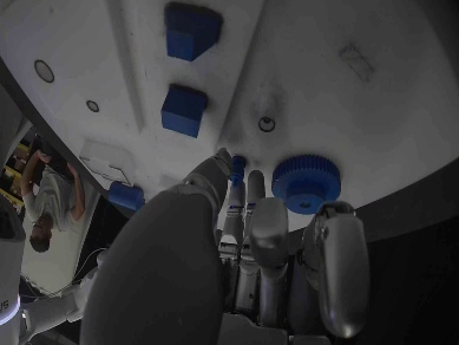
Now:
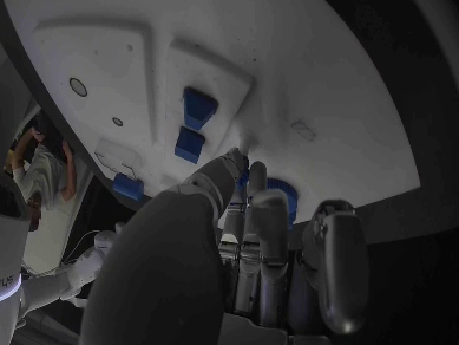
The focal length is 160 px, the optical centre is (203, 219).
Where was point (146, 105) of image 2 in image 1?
[119, 64]
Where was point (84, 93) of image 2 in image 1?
[51, 78]
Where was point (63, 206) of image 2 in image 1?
[73, 225]
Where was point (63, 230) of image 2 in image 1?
[74, 250]
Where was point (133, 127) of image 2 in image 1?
[113, 109]
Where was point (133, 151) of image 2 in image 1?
[123, 149]
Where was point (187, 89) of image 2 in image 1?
[168, 7]
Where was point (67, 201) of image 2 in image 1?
[77, 220]
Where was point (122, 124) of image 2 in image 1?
[98, 109]
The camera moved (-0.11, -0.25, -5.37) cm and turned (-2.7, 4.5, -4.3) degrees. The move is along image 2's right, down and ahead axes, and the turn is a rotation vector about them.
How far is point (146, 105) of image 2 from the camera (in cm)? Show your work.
In image 1: (119, 64)
Lens distortion: too large to triangulate
Depth by eye ≈ 11.4 cm
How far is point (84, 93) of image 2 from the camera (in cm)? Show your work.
In image 1: (51, 78)
Lens distortion: too large to triangulate
Depth by eye ≈ 11.2 cm
